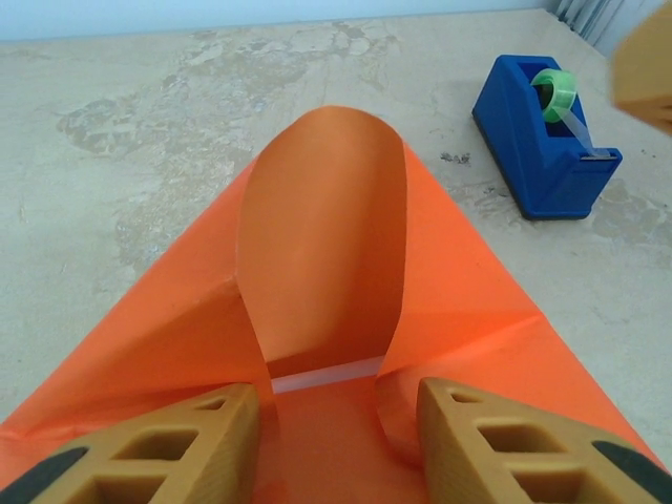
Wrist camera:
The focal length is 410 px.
> how much left or right till im lined up with the green tape roll located at (x=555, y=89)
0.187 meters to the right to line up with the green tape roll located at (x=555, y=89).
> Tell the distance of the fingers tips to the narrow blue plastic tape dispenser located at (x=529, y=147).
The narrow blue plastic tape dispenser located at (x=529, y=147) is 0.324 meters away.
> What depth does the camera see the green tape roll located at (x=555, y=89) at?
Approximately 0.343 meters.
> quick one: wrist camera frame, up or down for the fingers to point at the green tape roll located at (x=555, y=89)
Needs to go up.
